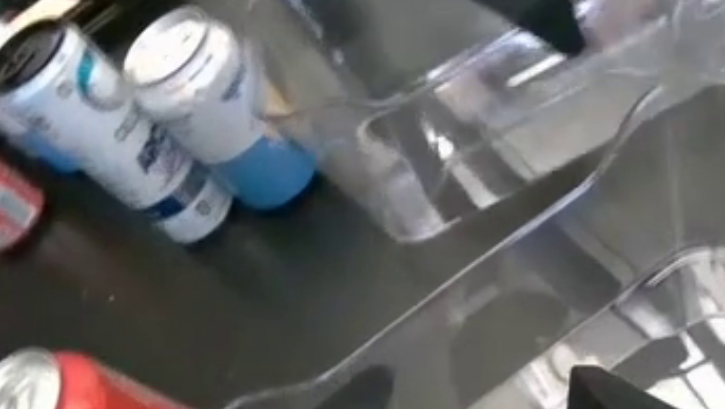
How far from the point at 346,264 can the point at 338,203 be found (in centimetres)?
4.9

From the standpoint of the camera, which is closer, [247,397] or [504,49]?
[247,397]

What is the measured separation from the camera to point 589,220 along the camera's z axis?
11.52 inches

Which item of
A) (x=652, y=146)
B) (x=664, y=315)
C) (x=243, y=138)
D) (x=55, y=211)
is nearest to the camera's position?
(x=652, y=146)

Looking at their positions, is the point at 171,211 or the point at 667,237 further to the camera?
the point at 171,211

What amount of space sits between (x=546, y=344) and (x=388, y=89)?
0.750 feet

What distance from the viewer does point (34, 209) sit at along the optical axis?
57.6 cm

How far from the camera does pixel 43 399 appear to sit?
0.935 ft

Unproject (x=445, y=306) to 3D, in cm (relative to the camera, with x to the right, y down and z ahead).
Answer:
(4.6, 5.5, 36.4)

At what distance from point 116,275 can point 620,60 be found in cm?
37.1

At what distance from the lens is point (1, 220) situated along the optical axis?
0.556 metres

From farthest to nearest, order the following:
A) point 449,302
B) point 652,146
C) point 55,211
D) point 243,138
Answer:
point 55,211 > point 243,138 > point 449,302 > point 652,146

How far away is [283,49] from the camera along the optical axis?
1.867ft

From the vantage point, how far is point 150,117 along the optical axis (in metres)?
0.402

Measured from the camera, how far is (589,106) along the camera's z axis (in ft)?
1.301

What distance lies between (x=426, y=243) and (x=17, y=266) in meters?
0.360

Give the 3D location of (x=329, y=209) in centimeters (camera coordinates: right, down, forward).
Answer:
(-2.0, 0.4, 44.4)

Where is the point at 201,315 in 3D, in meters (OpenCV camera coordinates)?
(-0.102, 0.072, 0.444)

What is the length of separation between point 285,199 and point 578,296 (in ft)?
0.668

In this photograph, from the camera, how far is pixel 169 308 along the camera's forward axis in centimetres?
46.0

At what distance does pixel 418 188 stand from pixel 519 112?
7.7cm

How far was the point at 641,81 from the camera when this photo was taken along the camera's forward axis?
1.275 ft

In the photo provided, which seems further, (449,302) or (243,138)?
(243,138)
